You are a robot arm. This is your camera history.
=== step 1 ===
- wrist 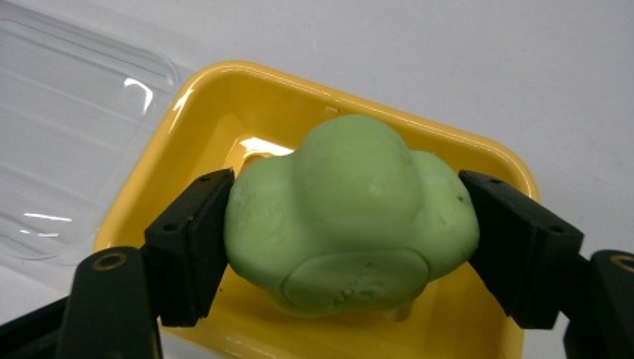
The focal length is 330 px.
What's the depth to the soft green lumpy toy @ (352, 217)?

2.6 inches.

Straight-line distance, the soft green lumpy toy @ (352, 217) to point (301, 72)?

4.5 inches.

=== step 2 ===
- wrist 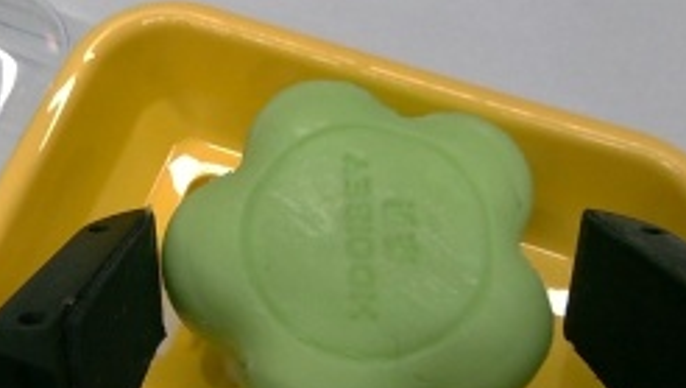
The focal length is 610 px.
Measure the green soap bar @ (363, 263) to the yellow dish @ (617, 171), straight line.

2.2 inches.

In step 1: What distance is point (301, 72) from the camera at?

6.4 inches.

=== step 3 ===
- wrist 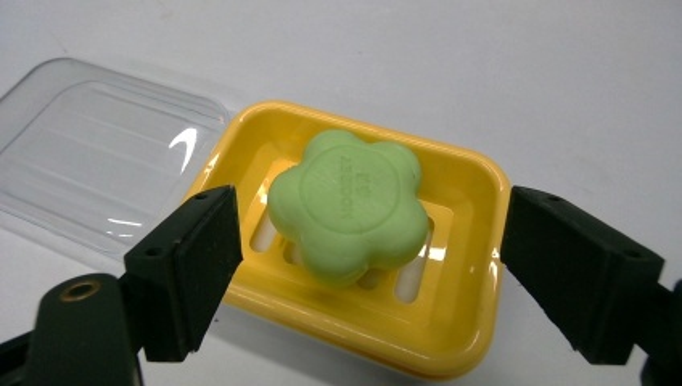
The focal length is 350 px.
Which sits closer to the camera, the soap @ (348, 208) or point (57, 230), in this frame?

The soap @ (348, 208).

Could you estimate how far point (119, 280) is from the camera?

2.6 inches.

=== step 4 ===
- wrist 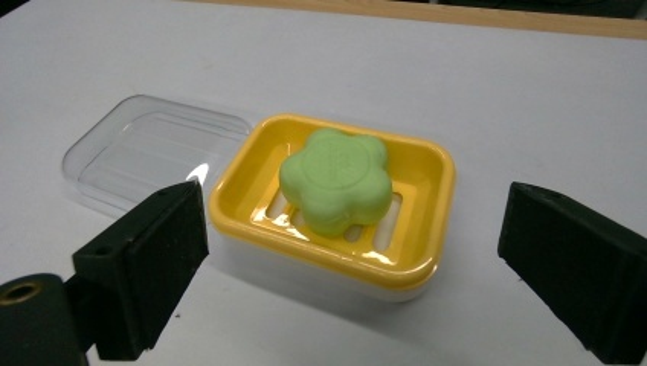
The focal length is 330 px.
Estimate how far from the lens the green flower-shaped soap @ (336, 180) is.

6.9 inches.

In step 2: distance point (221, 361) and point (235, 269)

1.6 inches.

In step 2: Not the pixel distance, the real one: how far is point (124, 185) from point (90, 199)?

0.3 inches.

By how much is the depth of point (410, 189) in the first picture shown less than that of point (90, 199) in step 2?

2.1 inches.

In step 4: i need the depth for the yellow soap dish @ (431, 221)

6.7 inches.

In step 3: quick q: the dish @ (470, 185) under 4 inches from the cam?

No.

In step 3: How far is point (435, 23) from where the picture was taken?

9.7 inches.

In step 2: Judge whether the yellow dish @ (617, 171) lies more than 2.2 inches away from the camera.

Yes.

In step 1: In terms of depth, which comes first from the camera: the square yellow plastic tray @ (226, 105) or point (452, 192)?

Point (452, 192).

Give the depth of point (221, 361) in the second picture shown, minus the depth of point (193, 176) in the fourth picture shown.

-4.9 inches.

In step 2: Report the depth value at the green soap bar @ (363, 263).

3.6 inches.

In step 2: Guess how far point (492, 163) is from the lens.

4.0 inches.

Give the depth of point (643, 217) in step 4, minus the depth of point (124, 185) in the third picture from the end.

2.7 inches.

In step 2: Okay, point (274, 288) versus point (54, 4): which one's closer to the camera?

Point (274, 288).

